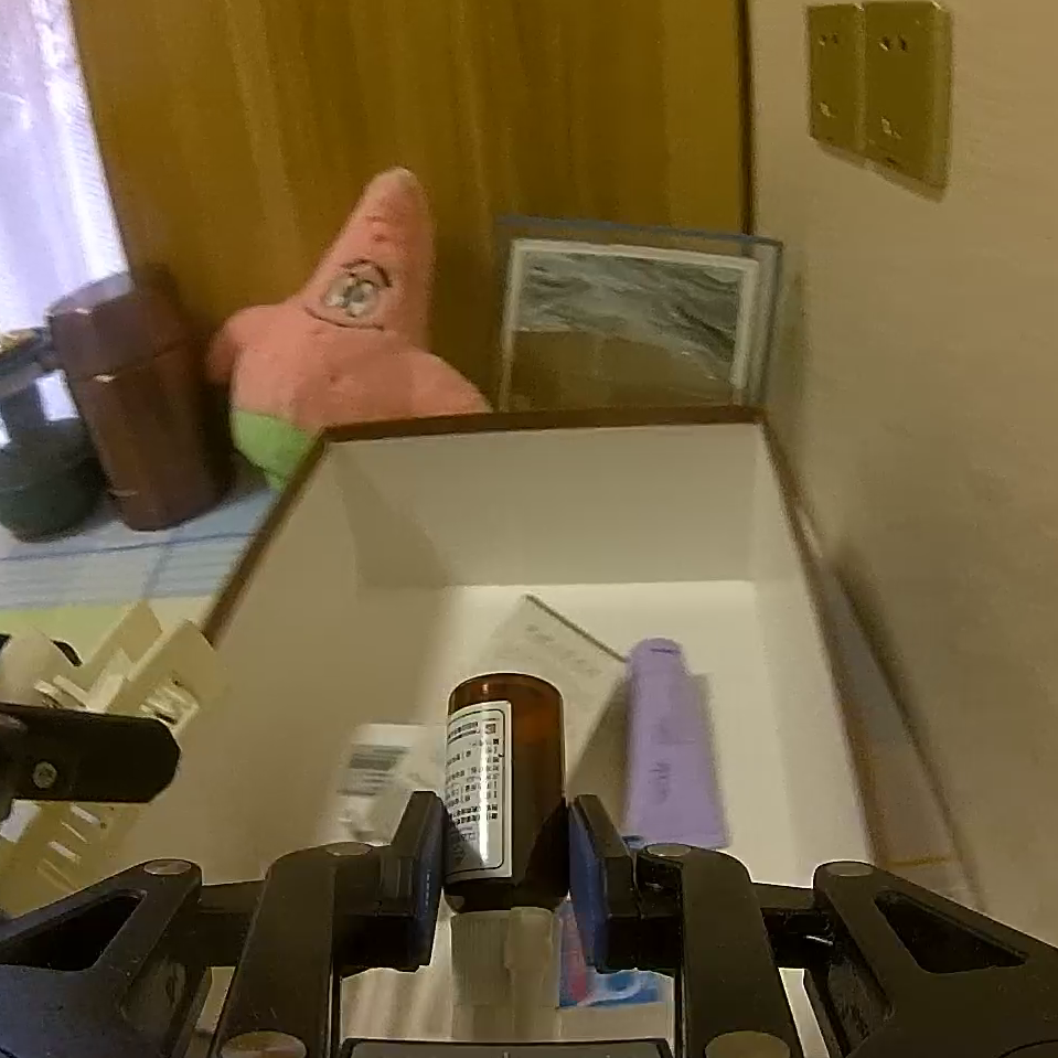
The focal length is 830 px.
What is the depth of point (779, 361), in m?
0.57
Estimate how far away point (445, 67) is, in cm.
50.3
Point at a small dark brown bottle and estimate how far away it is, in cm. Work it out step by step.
Location: (503, 727)
Edge pixels: (445, 792), (563, 791)
Span in pixels = √((563 - 445)² + (792 - 791)²) = 118 px
Actual span ≈ 2.0 cm
Distance from the camera = focal length × actual span / span in pixels = 830 × 2.0 / 118 = 14.1 cm
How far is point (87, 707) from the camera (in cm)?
17.0
